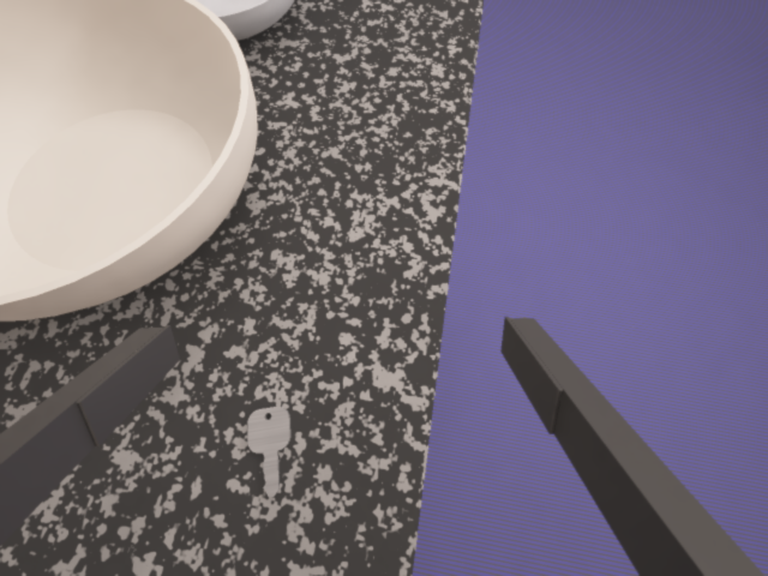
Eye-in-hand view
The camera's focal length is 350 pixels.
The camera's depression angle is 69°.
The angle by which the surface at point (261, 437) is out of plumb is 90°.
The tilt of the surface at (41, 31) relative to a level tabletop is 74°.
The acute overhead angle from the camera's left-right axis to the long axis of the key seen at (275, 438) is 81°.
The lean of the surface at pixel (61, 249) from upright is 90°.
